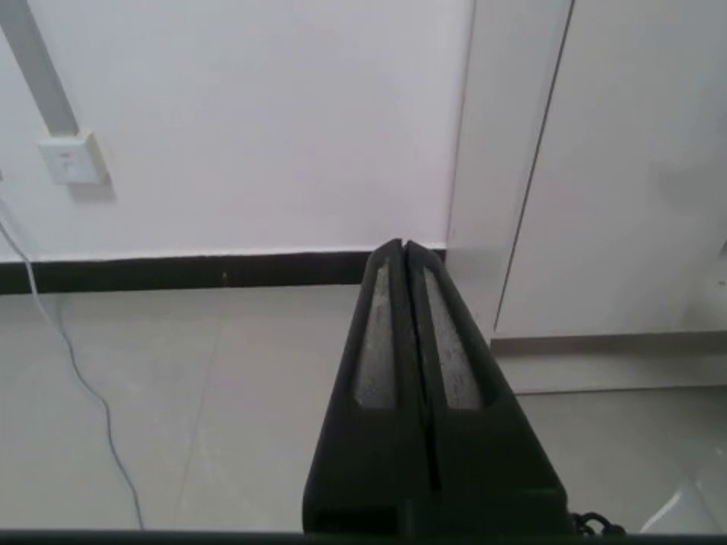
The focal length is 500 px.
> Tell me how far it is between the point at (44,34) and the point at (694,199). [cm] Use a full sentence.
A straight line from the point at (44,34) to the point at (694,199) would be 87.1 centimeters long.
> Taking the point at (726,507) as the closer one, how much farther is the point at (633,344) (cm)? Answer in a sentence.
The distance from the camera to the point at (633,344) minus the distance to the point at (726,507) comes out to 16.8 centimeters.
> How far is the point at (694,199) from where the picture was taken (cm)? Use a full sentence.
From the viewpoint of this photo, the point at (694,199) is 57.6 centimeters away.
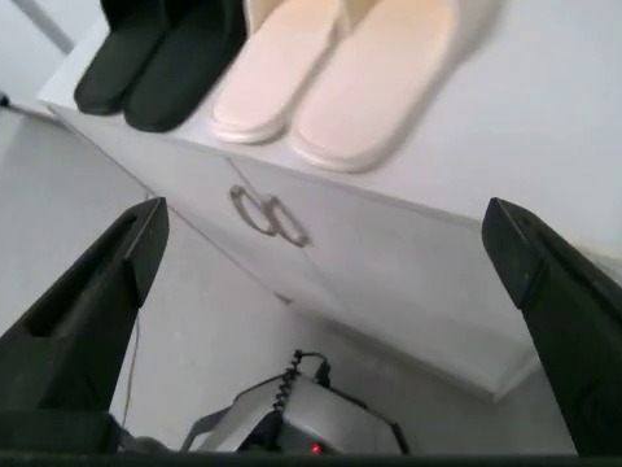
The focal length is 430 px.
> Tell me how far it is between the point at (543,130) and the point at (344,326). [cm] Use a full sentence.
A straight line from the point at (543,130) to the point at (344,326) would be 87.0 centimeters long.
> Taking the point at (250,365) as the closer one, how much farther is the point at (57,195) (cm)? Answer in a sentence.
The distance from the camera to the point at (57,195) minus the distance to the point at (250,365) comes out to 37.0 centimeters.
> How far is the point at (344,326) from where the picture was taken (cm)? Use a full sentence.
From the viewpoint of this photo, the point at (344,326) is 109.7 centimeters away.
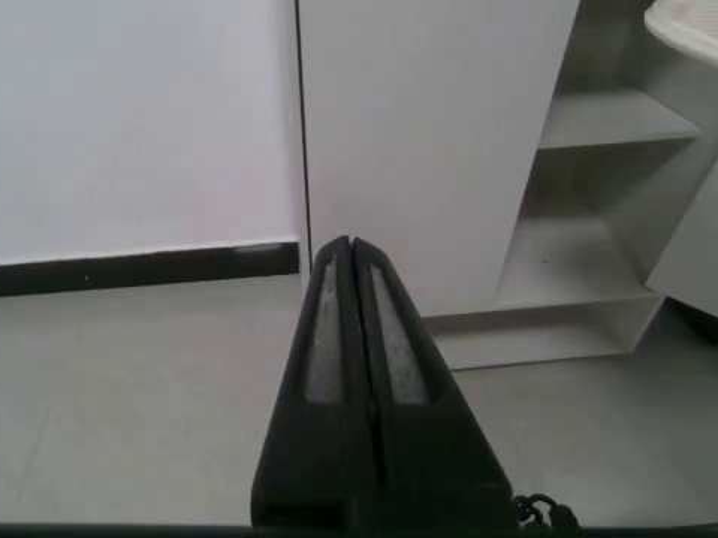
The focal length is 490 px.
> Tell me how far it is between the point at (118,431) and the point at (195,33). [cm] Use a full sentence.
A straight line from the point at (118,431) to the point at (195,33) would be 61.6 centimeters long.
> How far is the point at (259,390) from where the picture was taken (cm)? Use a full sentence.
From the viewpoint of this photo, the point at (259,390) is 79.1 centimeters away.
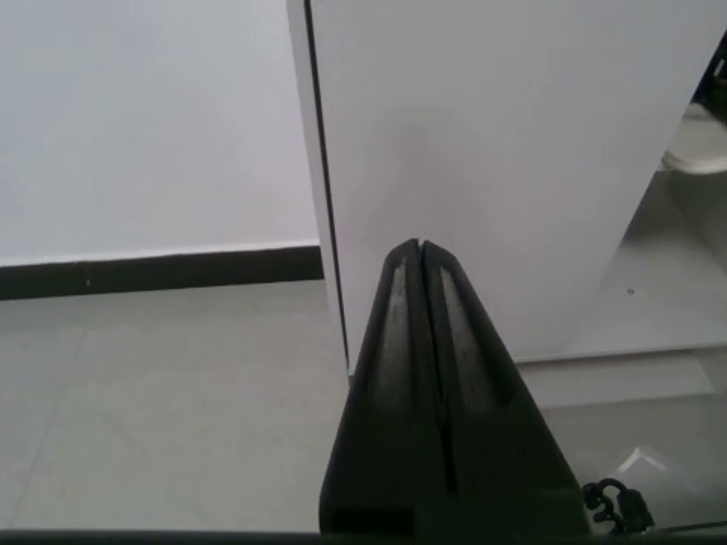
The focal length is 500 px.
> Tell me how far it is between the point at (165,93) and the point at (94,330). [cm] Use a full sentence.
A straight line from the point at (165,93) to the point at (94,330) would be 40.6 centimeters long.
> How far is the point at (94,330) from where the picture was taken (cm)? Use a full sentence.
From the viewpoint of this photo, the point at (94,330) is 79.1 centimeters away.
